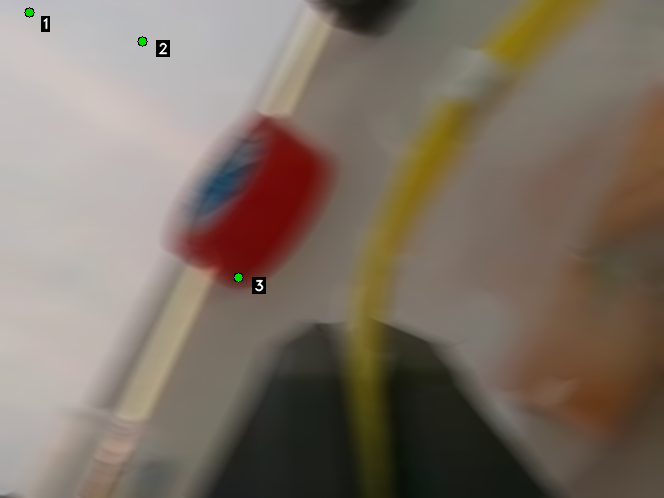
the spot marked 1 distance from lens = 30.4 inches
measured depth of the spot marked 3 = 18.8 inches
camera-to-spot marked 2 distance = 32.5 inches
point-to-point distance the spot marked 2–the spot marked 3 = 17.7 inches
